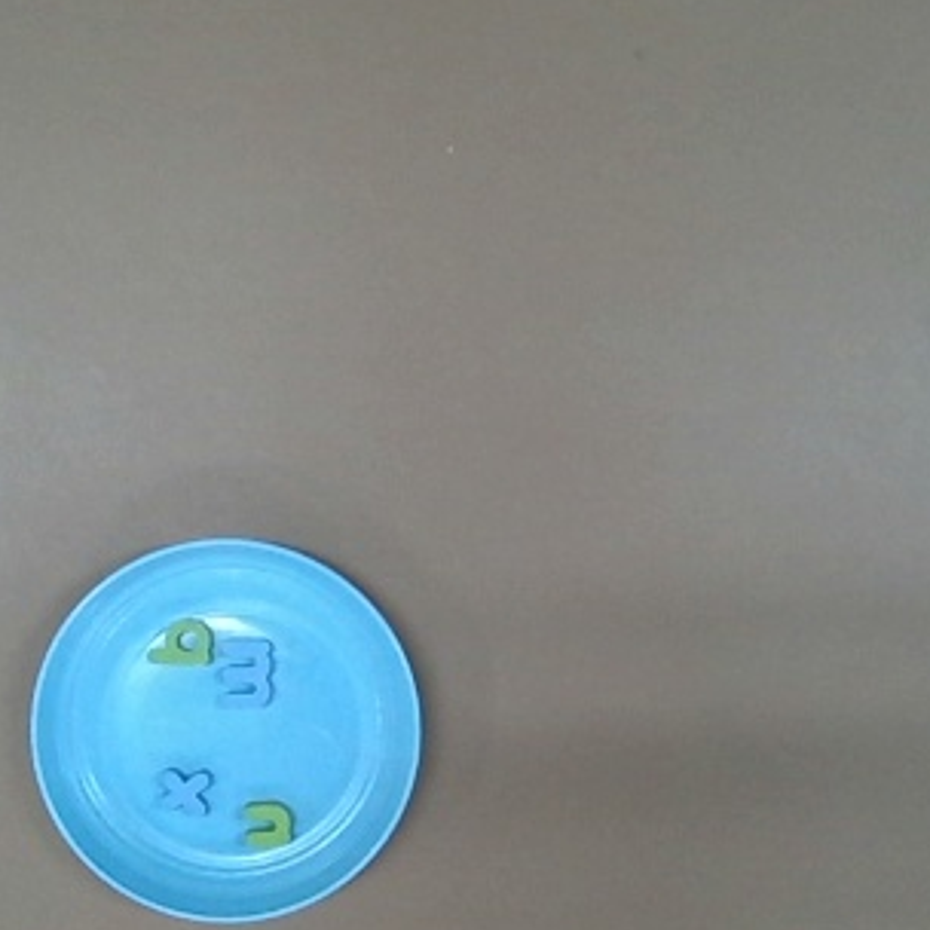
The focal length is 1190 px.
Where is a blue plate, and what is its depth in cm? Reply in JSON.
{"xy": [224, 711], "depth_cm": 62.8}
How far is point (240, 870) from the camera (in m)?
0.630
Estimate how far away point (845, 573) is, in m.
0.639
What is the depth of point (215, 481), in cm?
62.6
